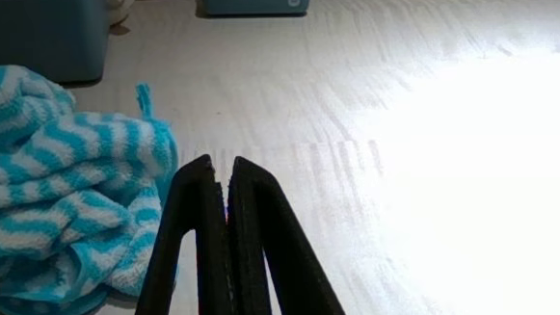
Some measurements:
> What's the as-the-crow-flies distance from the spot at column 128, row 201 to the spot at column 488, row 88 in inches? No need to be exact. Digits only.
14
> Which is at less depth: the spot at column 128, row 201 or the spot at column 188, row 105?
spot at column 128, row 201
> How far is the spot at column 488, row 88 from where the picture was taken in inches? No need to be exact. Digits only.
23
